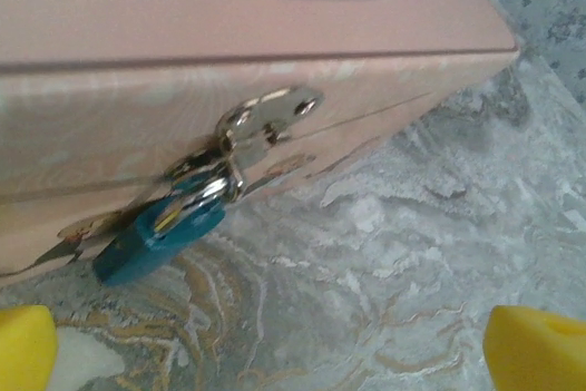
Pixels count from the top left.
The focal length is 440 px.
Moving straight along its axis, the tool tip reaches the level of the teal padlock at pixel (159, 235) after 0.01 m.
